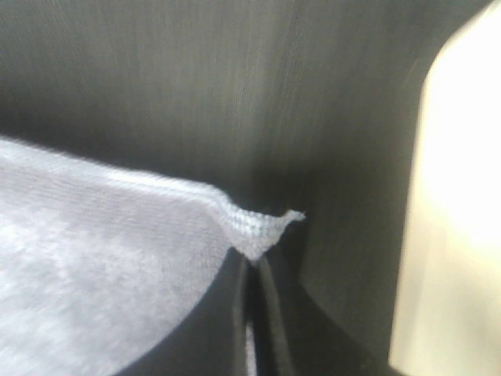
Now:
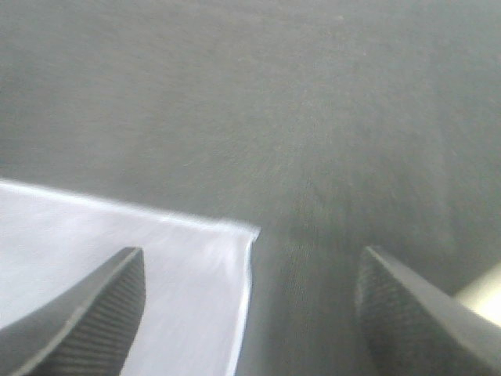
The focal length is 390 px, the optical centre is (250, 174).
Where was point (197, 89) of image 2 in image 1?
out of view
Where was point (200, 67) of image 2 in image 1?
out of view
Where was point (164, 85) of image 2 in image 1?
out of view
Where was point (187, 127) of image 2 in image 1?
out of view
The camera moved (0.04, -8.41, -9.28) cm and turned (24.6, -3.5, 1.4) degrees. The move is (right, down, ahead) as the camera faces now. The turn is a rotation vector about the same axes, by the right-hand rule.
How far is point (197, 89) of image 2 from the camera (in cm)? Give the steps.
Match in image 1: out of view, so can't triangulate
Depth ≈ 40.6 cm
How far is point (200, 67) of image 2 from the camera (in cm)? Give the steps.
Match in image 1: out of view, so can't triangulate
Depth ≈ 42.3 cm
